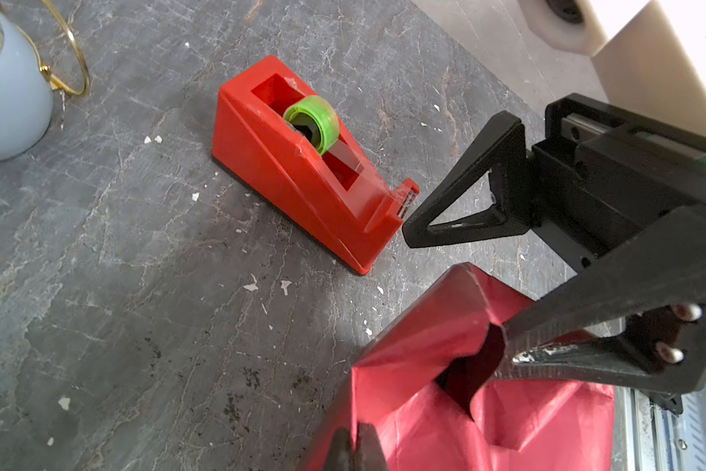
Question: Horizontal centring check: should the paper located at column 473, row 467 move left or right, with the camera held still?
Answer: left

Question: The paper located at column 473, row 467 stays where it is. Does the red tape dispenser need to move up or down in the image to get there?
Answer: down

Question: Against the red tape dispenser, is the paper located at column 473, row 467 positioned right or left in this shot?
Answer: right

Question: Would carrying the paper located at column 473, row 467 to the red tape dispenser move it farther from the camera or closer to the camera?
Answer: farther

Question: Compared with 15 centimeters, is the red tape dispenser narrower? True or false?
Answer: true

